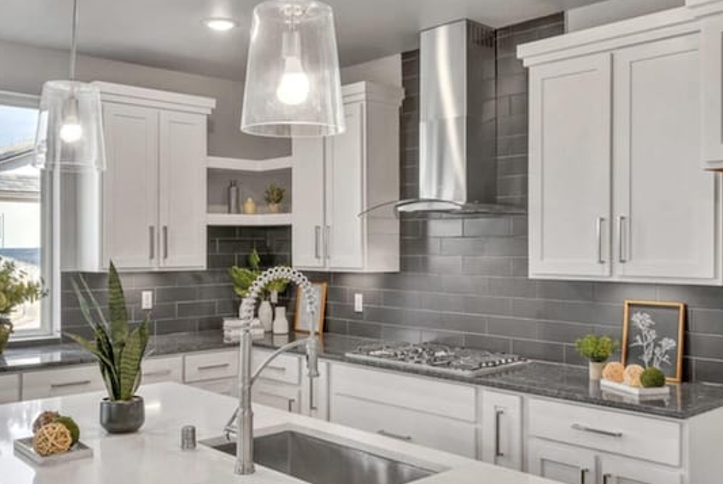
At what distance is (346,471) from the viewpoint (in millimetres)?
2184

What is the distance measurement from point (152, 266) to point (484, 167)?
6.61ft

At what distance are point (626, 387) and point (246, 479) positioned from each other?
1.67 meters

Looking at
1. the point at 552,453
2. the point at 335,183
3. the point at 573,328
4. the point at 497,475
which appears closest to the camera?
the point at 497,475

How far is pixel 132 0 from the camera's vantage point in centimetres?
341

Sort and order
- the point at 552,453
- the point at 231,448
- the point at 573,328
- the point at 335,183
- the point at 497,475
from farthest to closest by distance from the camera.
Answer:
the point at 335,183 → the point at 573,328 → the point at 552,453 → the point at 231,448 → the point at 497,475

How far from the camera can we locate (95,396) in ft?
9.50

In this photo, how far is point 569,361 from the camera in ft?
11.8

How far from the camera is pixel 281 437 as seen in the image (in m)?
2.36

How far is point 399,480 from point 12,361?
7.83 ft

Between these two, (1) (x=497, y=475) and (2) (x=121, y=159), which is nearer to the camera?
(1) (x=497, y=475)

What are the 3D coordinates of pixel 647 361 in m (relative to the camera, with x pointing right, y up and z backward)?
(1.26, -0.53, -3.25)

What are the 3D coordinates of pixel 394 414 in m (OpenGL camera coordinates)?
(0.16, -0.84, -3.55)

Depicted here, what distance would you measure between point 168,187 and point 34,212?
78 centimetres

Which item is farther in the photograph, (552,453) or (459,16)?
(459,16)

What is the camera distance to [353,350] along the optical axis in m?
3.95

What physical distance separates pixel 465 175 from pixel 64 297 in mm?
2413

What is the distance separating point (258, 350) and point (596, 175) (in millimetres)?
2187

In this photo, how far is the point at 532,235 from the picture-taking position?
3427 mm

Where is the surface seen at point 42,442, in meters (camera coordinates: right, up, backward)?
(-0.89, -0.56, -2.01)

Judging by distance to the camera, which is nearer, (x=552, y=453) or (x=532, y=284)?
(x=552, y=453)

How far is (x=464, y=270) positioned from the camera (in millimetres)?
4065

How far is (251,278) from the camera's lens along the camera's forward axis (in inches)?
185
